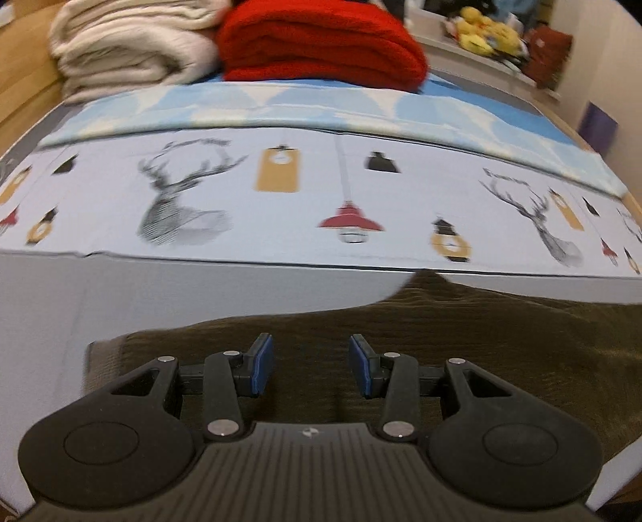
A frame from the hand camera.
Which of the dark olive pants at [461, 341] and the surface at [396, 171] is at the front, depth-wise? -> dark olive pants at [461, 341]
Depth-wise, the surface at [528, 93] or the bed at [160, 289]: which comes first? -> bed at [160, 289]
Quick one: the surface at [61, 329] nearer the lens than the surface at [313, 141]? True or false? -> true
Distance of the bed at [160, 289] relative to the dark olive pants at [461, 341]? Answer in centimeters. Leave out the unit. -> 29.7
How far back from the lens is the surface at [278, 83]? Answer in centimeters. Leave out the unit. -> 66.3
